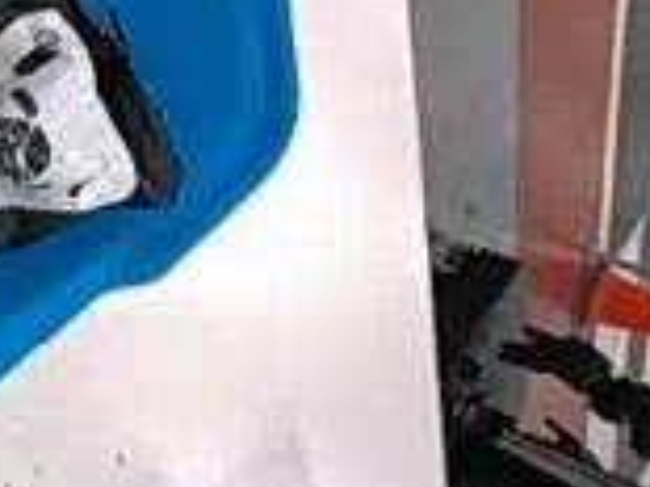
Query: Checking: how far is the spot at (463, 371) from my camera right now?
Result: ~2.02m.
Query: what is distance between the spot at (505, 90) and the spot at (463, 371)
Result: ~1.00m.
Query: Taking the spot at (505, 90) as the closer one, how much farther is the spot at (585, 174)?
Result: ~0.91m.
Query: I want the one farther from the camera, the spot at (169, 107) or the spot at (564, 270).
Result: The spot at (564, 270).
Query: What's the distance from my viewpoint to the spot at (174, 241)?
Result: ~0.25m.
Query: The spot at (174, 241) is how far from the spot at (467, 132)?
Result: ~2.34m.
Query: Estimate the true distance between the spot at (169, 107) and the spot at (585, 174).
Result: ~3.47m.
Query: What distance separates the spot at (467, 132) from the camera?
Result: ~2.53m.
